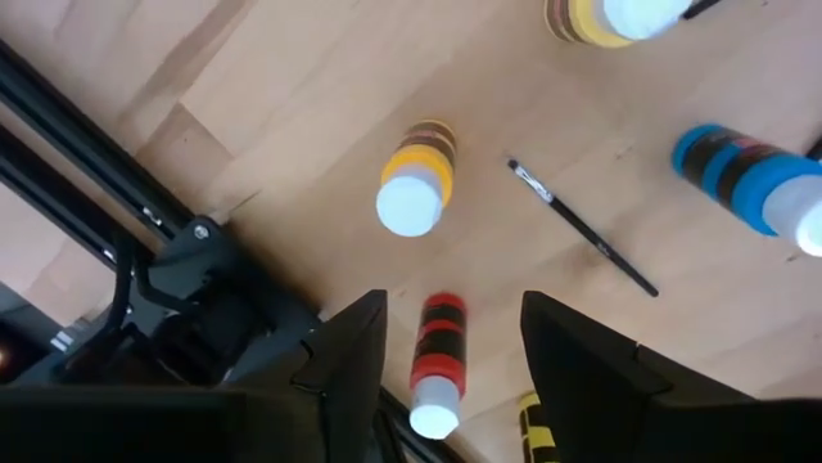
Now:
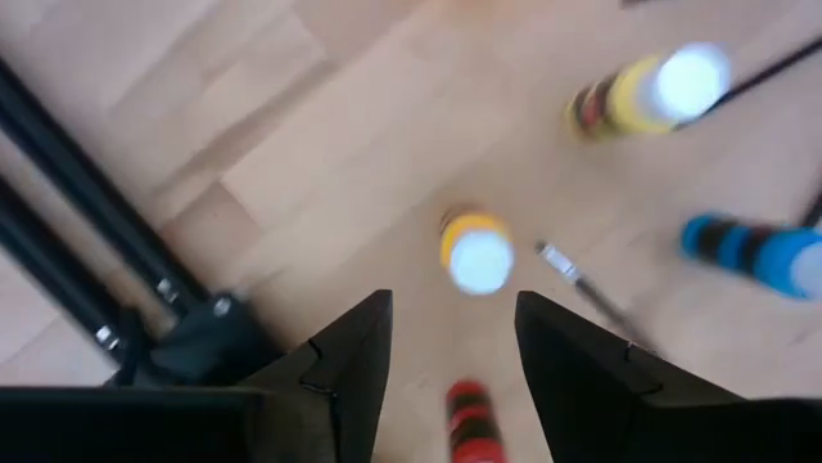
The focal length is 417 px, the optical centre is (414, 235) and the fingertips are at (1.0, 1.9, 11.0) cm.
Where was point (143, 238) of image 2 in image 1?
[114, 167]
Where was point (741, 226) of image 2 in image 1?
[727, 152]
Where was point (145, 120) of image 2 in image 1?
[92, 40]
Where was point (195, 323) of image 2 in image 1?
[182, 245]
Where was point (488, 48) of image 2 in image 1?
out of view
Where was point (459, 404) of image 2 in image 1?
[430, 317]
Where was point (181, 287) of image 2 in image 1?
[161, 214]
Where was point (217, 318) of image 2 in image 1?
[201, 240]
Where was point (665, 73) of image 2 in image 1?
out of view
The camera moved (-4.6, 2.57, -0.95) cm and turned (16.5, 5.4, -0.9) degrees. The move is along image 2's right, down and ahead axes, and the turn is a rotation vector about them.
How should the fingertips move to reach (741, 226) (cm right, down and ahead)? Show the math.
Match in image 1: (727, 152)
Lens distortion: small
Corrected for the turn = (727, 152) rotated by (-16.5, -5.4, 0.9) degrees = (666, 279)
Shift in x = 666 - 741 = -75 px
Pixels from centre = 666 - 414 = 252 px
Depth = (focal length * move right - pixels from centre * move ahead) / shift = (417 * (-4.6) - 252 * (-0.95)) / (-75) = (-1918.2 - (-239.4)) / (-75) = -1678.8 / (-75) = 22.4 cm
Right of the camera: about 17.8 cm
Down from the camera: about -0.5 cm
From the fingertips = (right, down, depth) - fingertips = (17.8, -0.5, 22.4) - (1.0, 1.9, 11.0) = (16.8, -2.4, 11.4) cm
Between the fingers? no
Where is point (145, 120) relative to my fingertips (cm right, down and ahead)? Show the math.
Match in image 1: (92, 40)
Lens distortion: small
Corrected for the turn = (92, 40) rotated by (-16.5, -5.4, 0.9) degrees = (60, 158)
Shift in x = 60 - 145 = -85 px
Pixels from centre = 60 - 414 = -354 px
Depth = (focal length * move right - pixels from centre * move ahead) / shift = (417 * (-4.6) - (-354) * (-0.95)) / (-85) = (-1918.2 - 336.3) / (-85) = -2254.5 / (-85) = 26.5 cm
Right of the camera: about -17.3 cm
Down from the camera: about -7.5 cm
From the fingertips = (right, down, depth) - fingertips = (-17.3, -7.5, 26.5) - (1.0, 1.9, 11.0) = (-18.3, -9.4, 15.5) cm
Between the fingers? no
